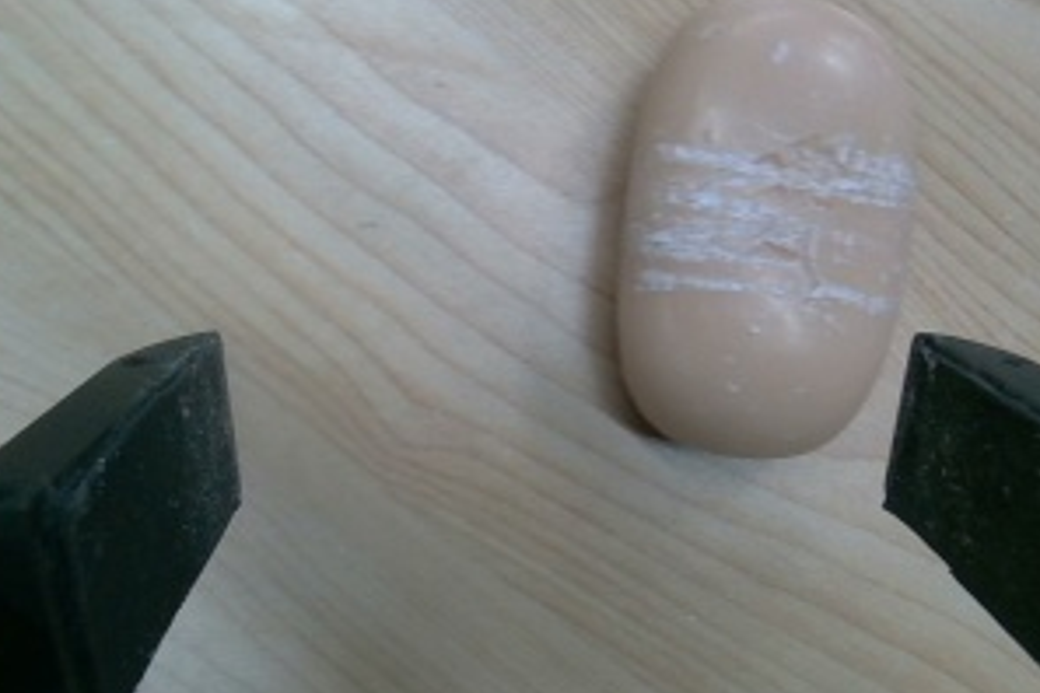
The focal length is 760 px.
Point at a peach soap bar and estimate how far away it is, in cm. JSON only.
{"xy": [765, 229], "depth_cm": 13.9}
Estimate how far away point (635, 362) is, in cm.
14.6
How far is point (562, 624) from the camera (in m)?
0.162
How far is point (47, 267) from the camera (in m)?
0.149
